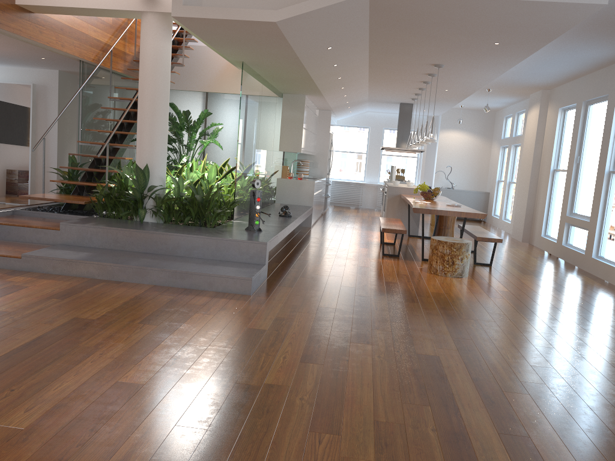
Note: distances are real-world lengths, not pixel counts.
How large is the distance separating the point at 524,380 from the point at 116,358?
2.35m

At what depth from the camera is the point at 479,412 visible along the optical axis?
2665mm

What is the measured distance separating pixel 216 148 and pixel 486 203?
684 centimetres

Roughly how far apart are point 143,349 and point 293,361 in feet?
2.93

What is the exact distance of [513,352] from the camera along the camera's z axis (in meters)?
3.61

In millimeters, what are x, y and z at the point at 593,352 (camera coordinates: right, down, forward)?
(2006, 859, 3742)

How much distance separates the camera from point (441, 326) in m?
4.07

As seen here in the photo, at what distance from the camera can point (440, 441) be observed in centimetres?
235

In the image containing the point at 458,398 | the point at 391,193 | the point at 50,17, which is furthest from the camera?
the point at 391,193

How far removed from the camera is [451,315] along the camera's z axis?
441cm

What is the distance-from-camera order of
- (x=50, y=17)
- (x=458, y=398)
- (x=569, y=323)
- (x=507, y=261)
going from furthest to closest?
(x=507, y=261), (x=50, y=17), (x=569, y=323), (x=458, y=398)

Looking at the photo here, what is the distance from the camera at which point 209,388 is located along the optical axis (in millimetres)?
2693

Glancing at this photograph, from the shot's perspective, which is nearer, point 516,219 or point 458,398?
point 458,398

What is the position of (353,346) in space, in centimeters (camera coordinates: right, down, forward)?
(30, 76, 348)

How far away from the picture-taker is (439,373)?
313cm

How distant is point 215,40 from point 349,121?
360 inches

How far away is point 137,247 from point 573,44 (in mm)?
5272

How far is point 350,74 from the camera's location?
7677 mm

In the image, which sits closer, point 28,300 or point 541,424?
point 541,424

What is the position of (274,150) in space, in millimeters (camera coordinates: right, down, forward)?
(-549, -1336, 8939)

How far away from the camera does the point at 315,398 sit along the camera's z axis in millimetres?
2672

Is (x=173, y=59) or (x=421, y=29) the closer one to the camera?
(x=421, y=29)

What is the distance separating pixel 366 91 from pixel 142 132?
530 cm
